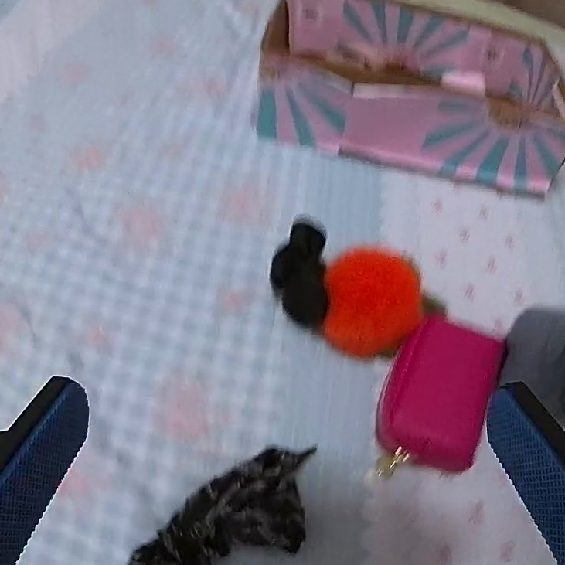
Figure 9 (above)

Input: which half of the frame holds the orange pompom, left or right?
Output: right
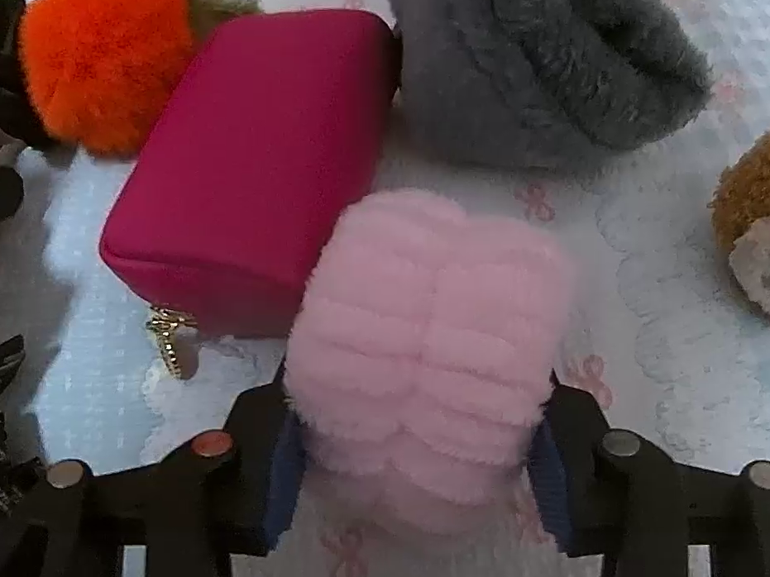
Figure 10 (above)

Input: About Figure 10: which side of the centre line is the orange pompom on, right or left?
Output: left
